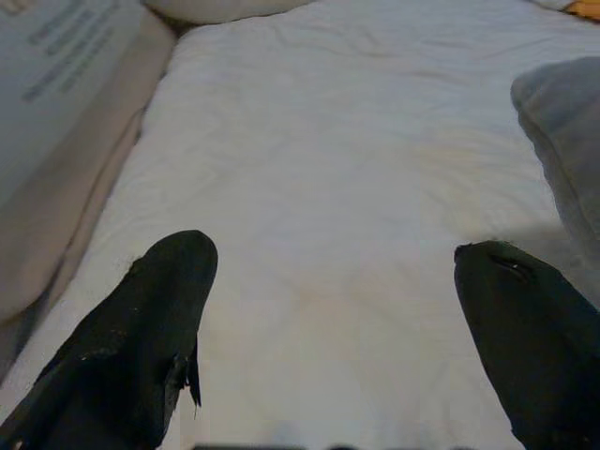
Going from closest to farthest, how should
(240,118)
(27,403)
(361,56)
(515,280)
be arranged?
(27,403), (515,280), (240,118), (361,56)

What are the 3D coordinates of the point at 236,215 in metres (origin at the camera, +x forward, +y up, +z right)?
(0.404, 0.014, -0.069)

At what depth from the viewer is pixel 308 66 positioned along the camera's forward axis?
0.67 metres

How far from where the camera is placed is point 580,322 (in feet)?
0.21

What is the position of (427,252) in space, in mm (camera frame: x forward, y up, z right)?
(332, -20, 107)

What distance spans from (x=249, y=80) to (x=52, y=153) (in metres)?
0.34

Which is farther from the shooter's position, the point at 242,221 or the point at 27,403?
the point at 242,221

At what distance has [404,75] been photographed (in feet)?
1.92

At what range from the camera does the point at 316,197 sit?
1.332ft

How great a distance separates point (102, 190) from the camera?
475 mm

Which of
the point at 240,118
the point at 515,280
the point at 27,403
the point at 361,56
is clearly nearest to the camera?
the point at 27,403

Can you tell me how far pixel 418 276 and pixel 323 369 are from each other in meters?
0.11

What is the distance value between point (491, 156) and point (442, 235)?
136mm

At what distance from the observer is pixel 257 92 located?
62.2cm

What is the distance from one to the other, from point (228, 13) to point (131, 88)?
0.41m

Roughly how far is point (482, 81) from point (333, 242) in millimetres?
364

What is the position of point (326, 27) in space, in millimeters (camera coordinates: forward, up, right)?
(795, 419, 49)

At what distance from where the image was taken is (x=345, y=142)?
1.556ft

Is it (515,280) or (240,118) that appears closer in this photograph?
(515,280)

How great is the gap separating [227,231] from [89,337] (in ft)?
1.08

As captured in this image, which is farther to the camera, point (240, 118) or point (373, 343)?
point (240, 118)

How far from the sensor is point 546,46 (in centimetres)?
58.2

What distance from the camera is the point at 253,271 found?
1.128 ft
